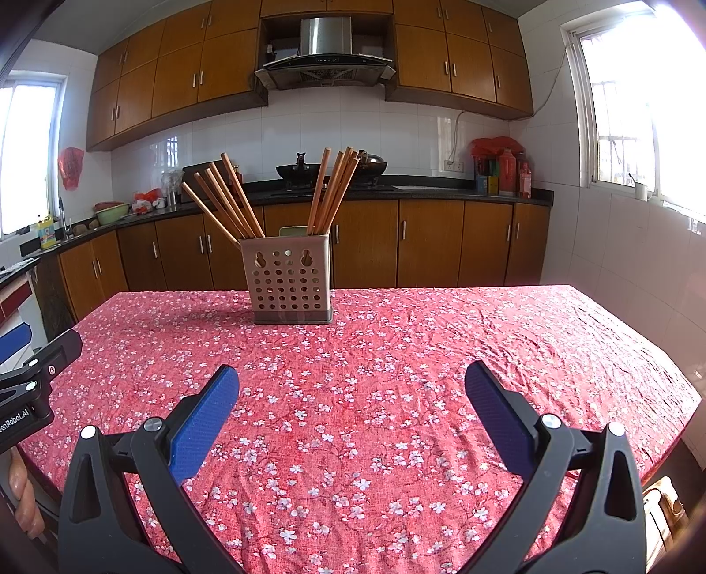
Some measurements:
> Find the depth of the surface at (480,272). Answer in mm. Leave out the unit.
1708
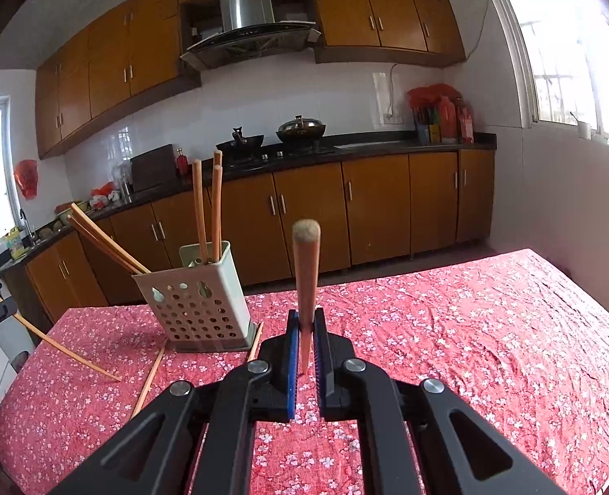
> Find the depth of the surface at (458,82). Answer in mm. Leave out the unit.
1482
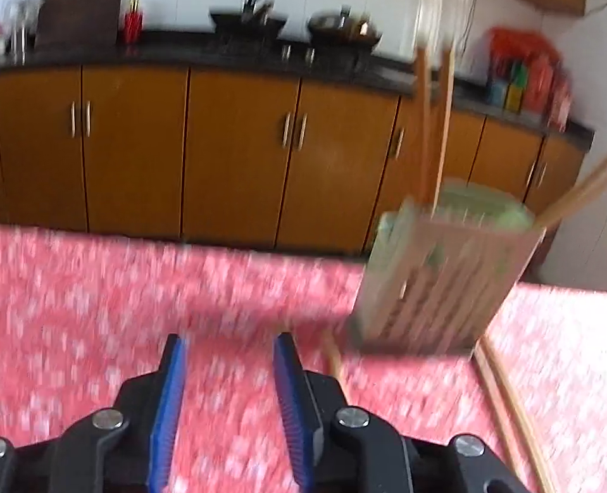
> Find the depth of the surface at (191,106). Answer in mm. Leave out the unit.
1255
